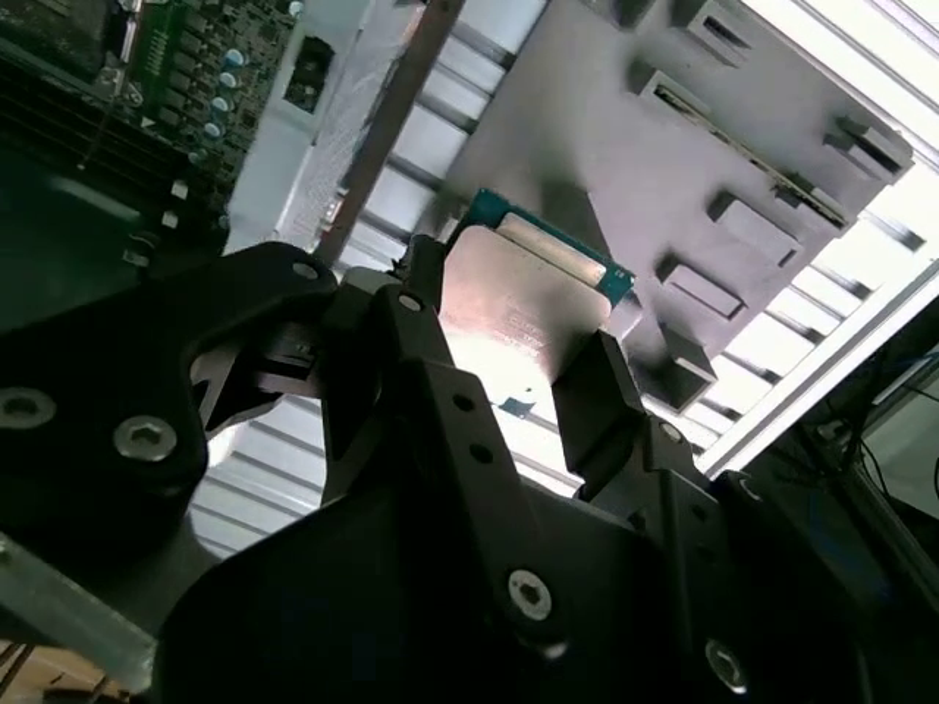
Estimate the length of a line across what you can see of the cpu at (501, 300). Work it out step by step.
Actual span: about 4.2 cm
Endpoints: (443, 266), (579, 347)
Apparent span = sqrt((579 - 443)^2 + (347 - 266)^2) = 158 px
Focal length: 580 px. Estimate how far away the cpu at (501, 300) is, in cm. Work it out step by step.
Depth = focal length * actual span / apparent span = 580 * 4.2 / 158 = 15.4 cm
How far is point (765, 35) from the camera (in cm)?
29.1
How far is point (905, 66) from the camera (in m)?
0.305
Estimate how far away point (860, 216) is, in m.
0.348
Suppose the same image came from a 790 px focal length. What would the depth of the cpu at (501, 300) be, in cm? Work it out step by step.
Depth = focal length * actual span / apparent span = 790 * 4.2 / 158 = 21.0 cm
